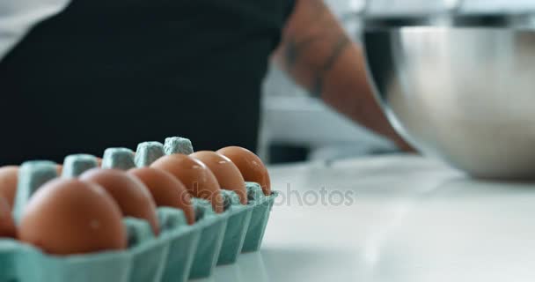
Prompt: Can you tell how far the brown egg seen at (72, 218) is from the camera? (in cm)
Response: 47.9

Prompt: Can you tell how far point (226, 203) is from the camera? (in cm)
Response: 58.8

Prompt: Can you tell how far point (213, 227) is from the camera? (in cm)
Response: 56.3

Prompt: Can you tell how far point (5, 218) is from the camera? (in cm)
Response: 49.6

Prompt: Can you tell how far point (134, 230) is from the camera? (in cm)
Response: 49.9

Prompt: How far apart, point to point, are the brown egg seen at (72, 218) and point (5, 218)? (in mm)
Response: 38

